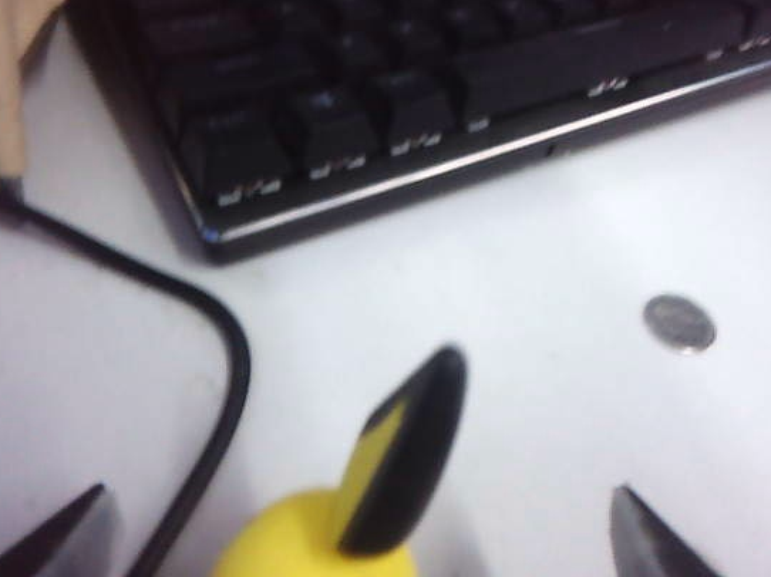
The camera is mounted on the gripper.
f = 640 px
how much do we shift the wrist sideways to center the fingers on the beige box at (6, 10)
Left 0.089 m.
Forward distance along the gripper's pointing direction, fingertips to the beige box at (6, 10)?
0.093 m.
